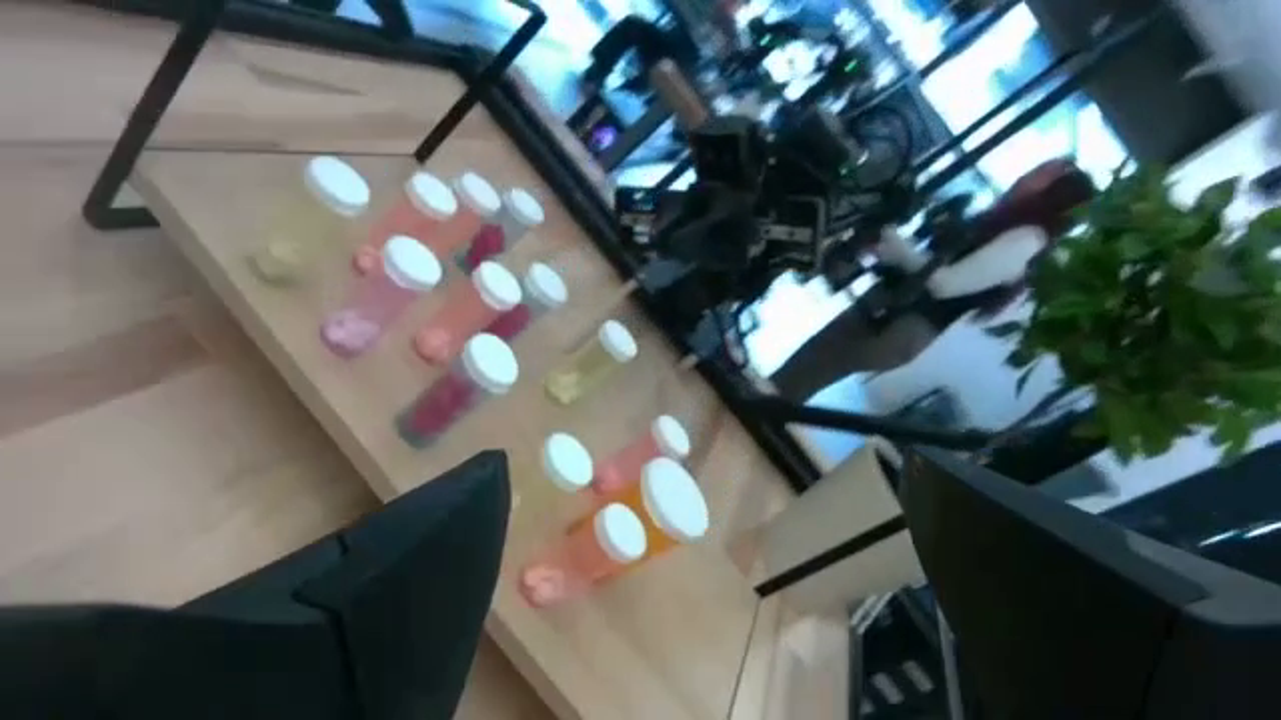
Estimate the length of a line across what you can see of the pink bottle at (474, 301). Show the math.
Actual span ≈ 6.5 cm
Opposite edges: (416, 351), (509, 273)
Span in the image = √((509 - 416)² + (351 - 273)²) = 121 px
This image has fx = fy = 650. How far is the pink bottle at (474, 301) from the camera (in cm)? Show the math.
Depth = focal length × actual span / span in the image = 650 × 6.5 / 121 = 34.9 cm
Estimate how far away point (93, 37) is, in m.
0.350
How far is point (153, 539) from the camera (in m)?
0.241
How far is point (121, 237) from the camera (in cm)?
29.9
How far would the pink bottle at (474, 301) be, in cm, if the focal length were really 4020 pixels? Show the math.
Depth = focal length × actual span / span in the image = 4020 × 6.5 / 121 = 216.0 cm
